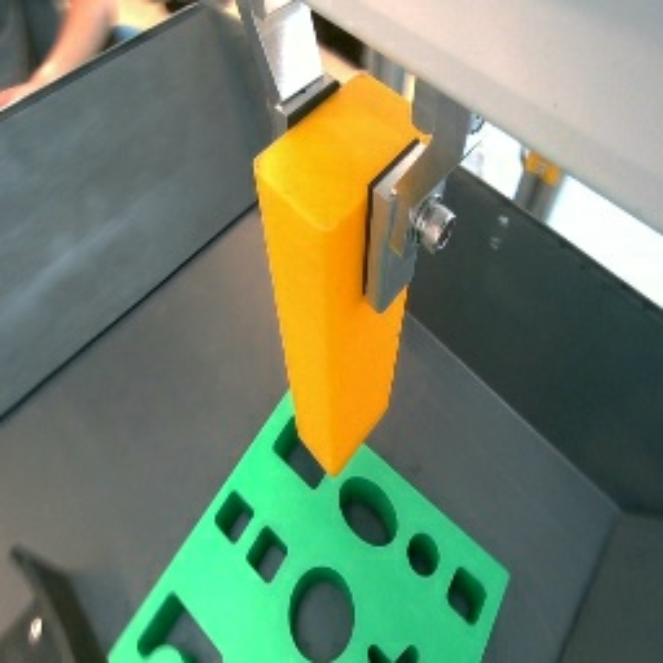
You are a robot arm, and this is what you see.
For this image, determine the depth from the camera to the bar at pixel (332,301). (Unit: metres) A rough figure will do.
Roughly 0.13 metres

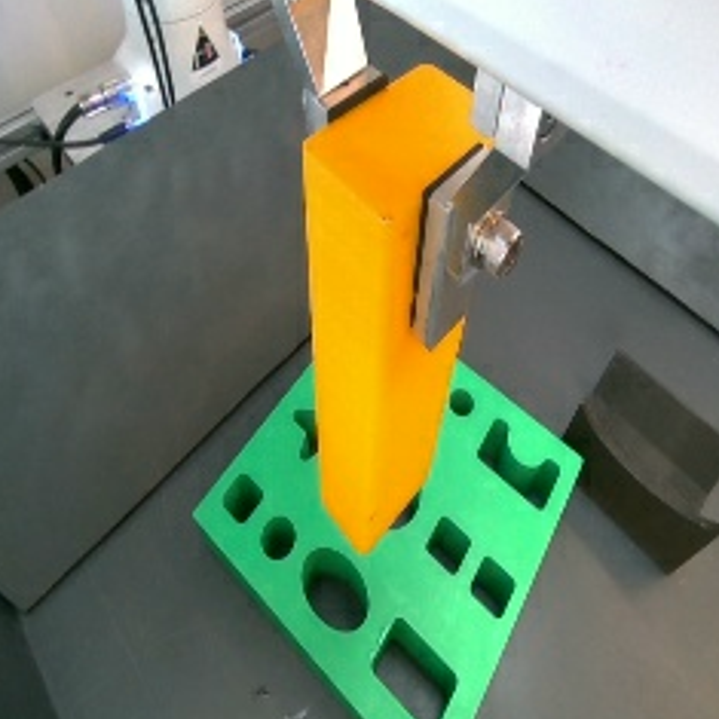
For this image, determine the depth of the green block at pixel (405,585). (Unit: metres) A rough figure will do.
Roughly 0.35 metres

